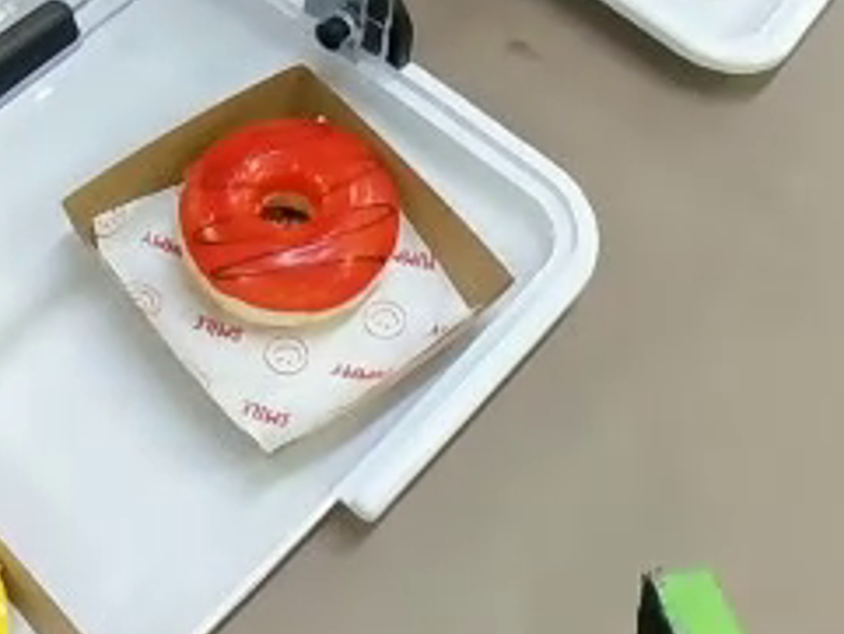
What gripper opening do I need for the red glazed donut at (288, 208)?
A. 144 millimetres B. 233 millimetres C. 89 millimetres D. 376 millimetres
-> C
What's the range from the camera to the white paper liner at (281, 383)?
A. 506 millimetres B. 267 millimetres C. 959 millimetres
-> A
